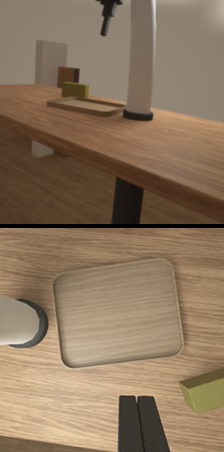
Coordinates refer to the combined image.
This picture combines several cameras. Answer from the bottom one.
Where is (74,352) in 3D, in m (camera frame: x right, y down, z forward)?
(-0.069, 0.023, 0.349)

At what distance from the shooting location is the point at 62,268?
0.359 metres

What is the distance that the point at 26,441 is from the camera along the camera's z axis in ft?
4.059

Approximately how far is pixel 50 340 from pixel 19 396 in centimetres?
11.9

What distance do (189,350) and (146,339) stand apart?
0.079 meters

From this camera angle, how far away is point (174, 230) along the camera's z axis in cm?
34.1

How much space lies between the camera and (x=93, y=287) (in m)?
0.350

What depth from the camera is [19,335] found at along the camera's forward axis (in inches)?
11.46

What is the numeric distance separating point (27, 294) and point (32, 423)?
0.243 meters

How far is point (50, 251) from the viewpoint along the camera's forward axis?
363 millimetres

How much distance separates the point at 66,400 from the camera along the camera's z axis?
35.1 cm

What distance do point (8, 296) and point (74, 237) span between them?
0.550ft

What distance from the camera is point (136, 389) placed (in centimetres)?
33.9

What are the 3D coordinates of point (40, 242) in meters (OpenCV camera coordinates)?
(-0.136, -0.187, 0.365)
